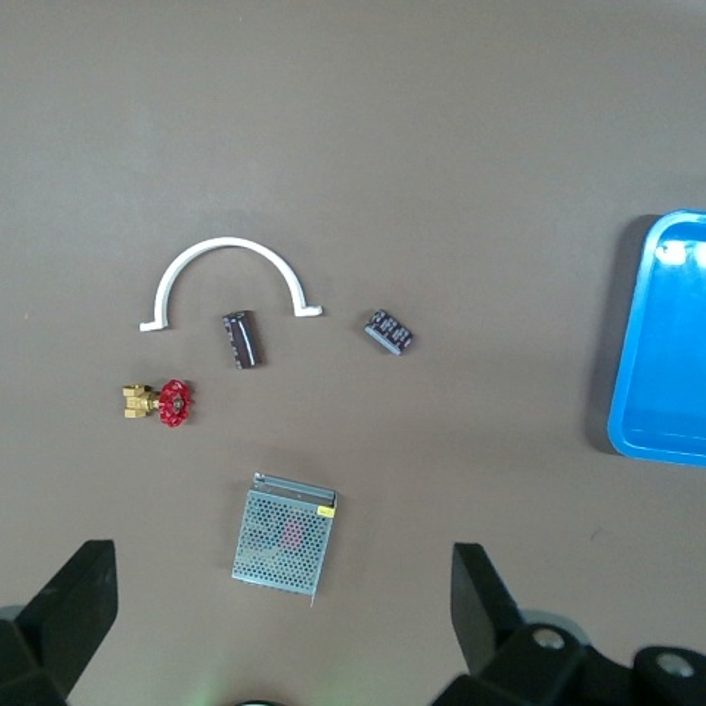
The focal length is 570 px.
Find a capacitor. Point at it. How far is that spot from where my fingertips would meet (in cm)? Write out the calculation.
Where the fingertips would meet: at (283, 574), depth ~ 16.4 cm
Capacitor: at (239, 339), depth ~ 62.1 cm
Ahead = object depth - fingertip depth = 62.1 - 16.4 = 45.7 cm
Right of the fingertips ~ -7.7 cm
Down from the fingertips ~ -8.4 cm
Straight-line distance = sqrt(ahead**2 + right**2 + down**2) = sqrt(45.7**2 + (-7.7)**2 + (-8.4)**2) = 47.1 cm
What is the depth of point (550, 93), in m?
0.591
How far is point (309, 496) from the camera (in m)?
0.655
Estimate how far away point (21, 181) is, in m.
0.631
